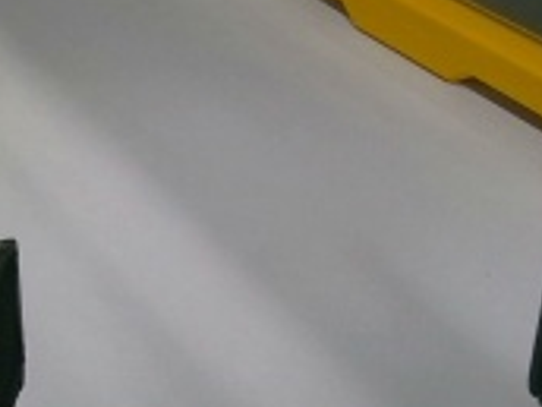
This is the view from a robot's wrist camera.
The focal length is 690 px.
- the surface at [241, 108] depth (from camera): 260 millimeters
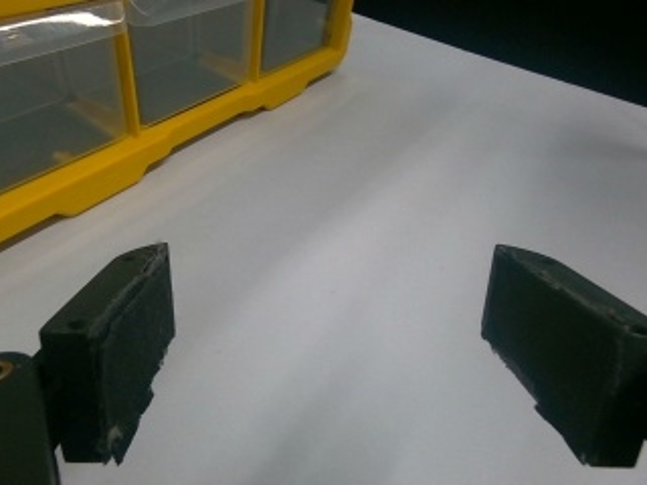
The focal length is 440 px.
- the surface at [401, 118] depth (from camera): 403 millimeters
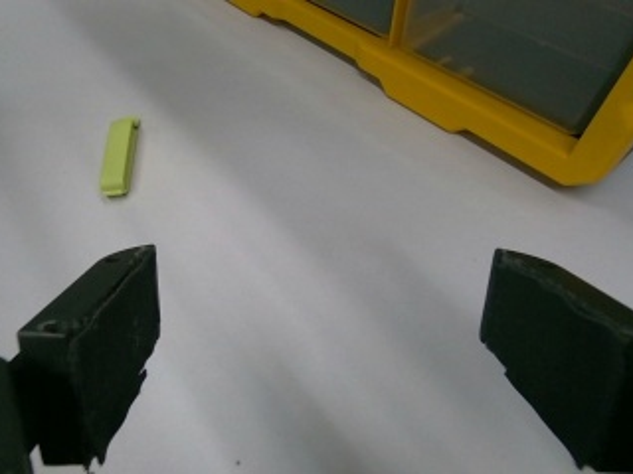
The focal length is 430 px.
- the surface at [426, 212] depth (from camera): 221 millimeters
